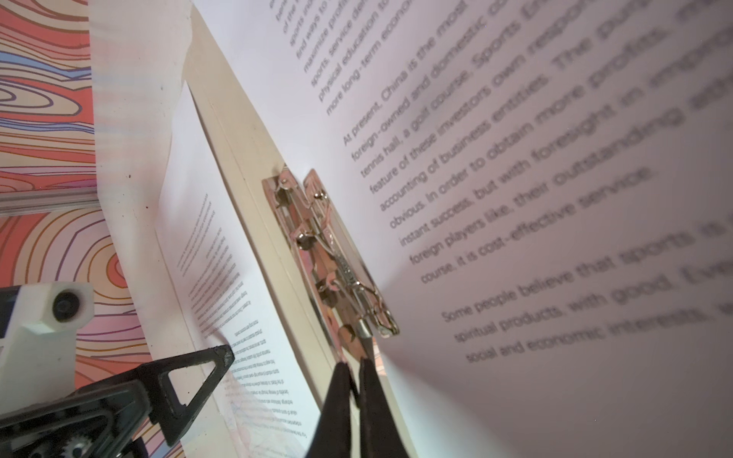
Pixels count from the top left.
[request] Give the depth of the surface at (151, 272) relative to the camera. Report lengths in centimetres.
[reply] Its depth is about 37.5 centimetres.
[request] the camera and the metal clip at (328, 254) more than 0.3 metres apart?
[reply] no
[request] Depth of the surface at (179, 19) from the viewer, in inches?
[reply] It's 6.5 inches away.
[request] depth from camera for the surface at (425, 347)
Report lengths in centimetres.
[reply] It's roughly 9.0 centimetres from the lens.
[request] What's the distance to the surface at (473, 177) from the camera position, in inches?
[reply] It's roughly 2.7 inches from the lens.
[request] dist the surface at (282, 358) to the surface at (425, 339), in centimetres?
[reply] Looks like 10.8 centimetres.
